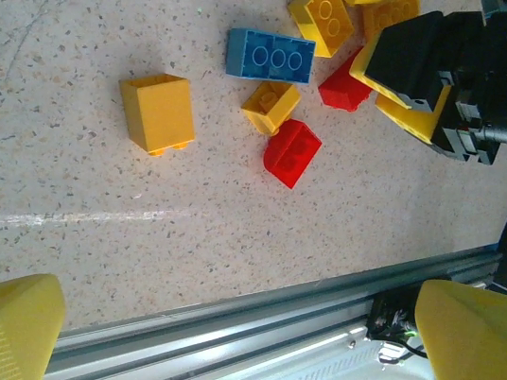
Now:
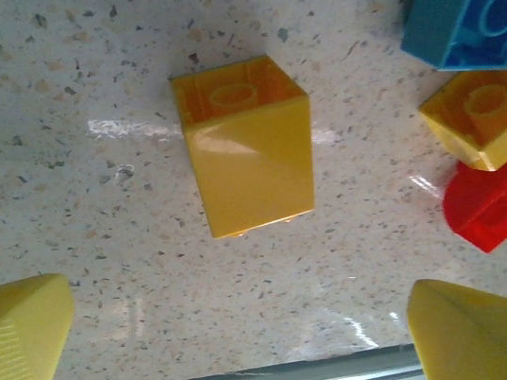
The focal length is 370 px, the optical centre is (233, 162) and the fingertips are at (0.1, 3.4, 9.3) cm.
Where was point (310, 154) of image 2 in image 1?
[190, 108]
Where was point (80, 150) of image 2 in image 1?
[70, 117]
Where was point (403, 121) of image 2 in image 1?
[235, 114]
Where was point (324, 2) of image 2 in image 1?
[189, 51]
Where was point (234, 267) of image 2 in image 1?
[151, 208]
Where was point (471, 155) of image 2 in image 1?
[265, 123]
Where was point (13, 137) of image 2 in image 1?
[35, 106]
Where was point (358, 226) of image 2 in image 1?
[222, 181]
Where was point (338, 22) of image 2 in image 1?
[196, 60]
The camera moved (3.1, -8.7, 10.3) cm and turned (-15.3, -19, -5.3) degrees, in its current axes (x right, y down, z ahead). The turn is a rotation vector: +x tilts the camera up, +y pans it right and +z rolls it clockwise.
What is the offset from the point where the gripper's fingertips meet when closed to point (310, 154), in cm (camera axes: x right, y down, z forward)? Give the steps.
Same point in image 1: (190, 108)
Lens distortion: small
Without the rotation = (190, 108) rotated by (15.3, 19, 5.3) degrees = (327, -1)
Shift in y = -1 - 154 = -155 px
Pixels from centre = -1 - 162 = -163 px
Depth = (focal length * move down - pixels from centre * move ahead) / shift = (370 * (-8.7) - (-163) * 10.3) / (-155) = (-3219 - (-1678.9)) / (-155) = -1540.1 / (-155) = 9.9 cm
Right of the camera = (x - centre x) * depth / focal length = (310 - 233) * 9.9 / 370 = 2.1 cm
Down from the camera = (y - centre y) * depth / focal length = (154 - 162) * 9.9 / 370 = -0.2 cm
Offset = (right, down, depth) - fingertips = (2.1, -0.2, 9.9) - (0.1, 3.4, 9.3) = (2.0, -3.6, 0.6) cm
Between the fingers? no
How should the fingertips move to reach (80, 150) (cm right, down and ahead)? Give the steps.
Same point in image 1: (70, 117)
Lens distortion: small
Without the rotation = (70, 117) rotated by (15.3, 19, 5.3) degrees = (205, 9)
Shift in y = 9 - 150 = -141 px
Pixels from centre = 9 - 162 = -153 px
Depth = (focal length * move down - pixels from centre * move ahead) / shift = (370 * (-8.7) - (-153) * 10.3) / (-141) = (-3219 - (-1575.9)) / (-141) = -1643.1 / (-141) = 11.7 cm
Right of the camera = (x - centre x) * depth / focal length = (80 - 233) * 11.7 / 370 = -4.8 cm
Down from the camera = (y - centre y) * depth / focal length = (150 - 162) * 11.7 / 370 = -0.4 cm
Offset = (right, down, depth) - fingertips = (-4.8, -0.4, 11.7) - (0.1, 3.4, 9.3) = (-4.9, -3.8, 2.4) cm
Between the fingers? no
